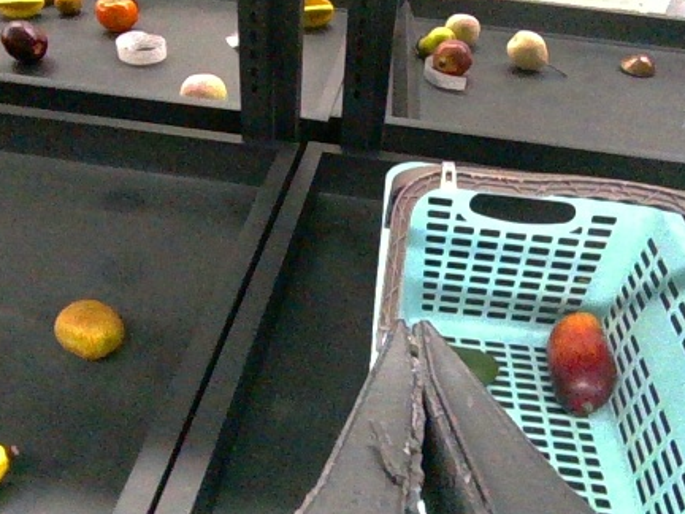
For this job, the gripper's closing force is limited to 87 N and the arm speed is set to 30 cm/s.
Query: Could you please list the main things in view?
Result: I can see a turquoise basket, assorted fruit-like items, dark trays or surfaces, black upright posts, white ring-shaped items and grey gripper fingers.
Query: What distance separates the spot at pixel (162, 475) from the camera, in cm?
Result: approx. 50.1 centimetres
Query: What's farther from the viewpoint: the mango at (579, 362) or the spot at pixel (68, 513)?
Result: the mango at (579, 362)
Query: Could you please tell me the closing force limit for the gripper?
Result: The gripper's closing force is limited to 87 N.
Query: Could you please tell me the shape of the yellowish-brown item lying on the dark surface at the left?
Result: It has a rounded, slightly oval shape.
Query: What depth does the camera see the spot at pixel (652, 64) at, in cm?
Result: approx. 147.0 centimetres
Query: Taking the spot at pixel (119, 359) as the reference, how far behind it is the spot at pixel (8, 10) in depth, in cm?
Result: approx. 72.5 centimetres
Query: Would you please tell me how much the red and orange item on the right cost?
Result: I'm afraid I can't tell its price from the photo.
